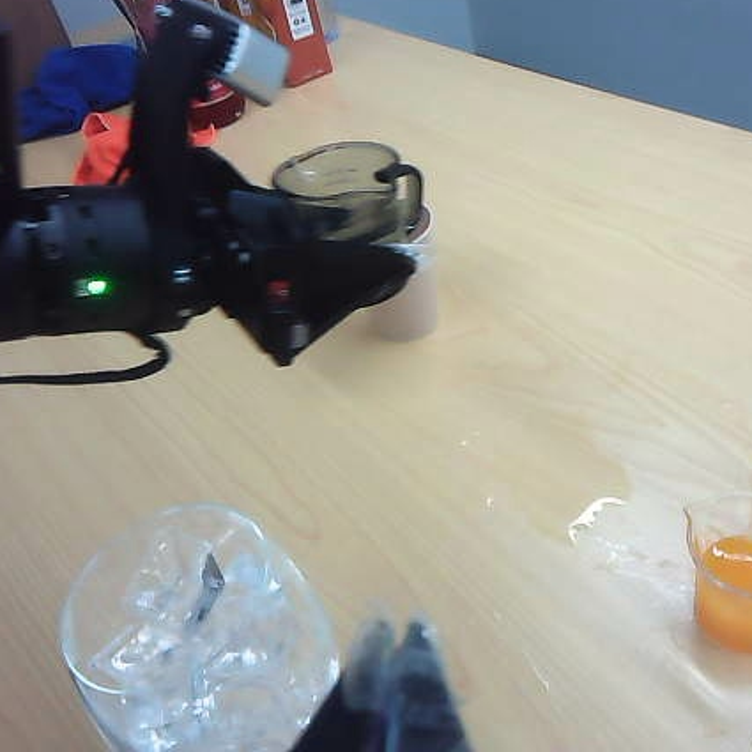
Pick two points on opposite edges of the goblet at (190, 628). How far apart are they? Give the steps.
True span ≈ 8.5 cm
Edges: (59, 628), (329, 628)
Span in pixels = 329 - 59 = 270 px
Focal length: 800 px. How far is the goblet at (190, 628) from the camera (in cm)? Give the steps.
Depth = focal length * true span / span in pixels = 800 * 8.5 / 270 = 25.2 cm
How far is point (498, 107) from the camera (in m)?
0.926
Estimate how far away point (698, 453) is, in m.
0.506
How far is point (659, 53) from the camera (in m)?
2.101
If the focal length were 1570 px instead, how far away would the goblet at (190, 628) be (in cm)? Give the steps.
Depth = focal length * true span / span in pixels = 1570 * 8.5 / 270 = 49.4 cm
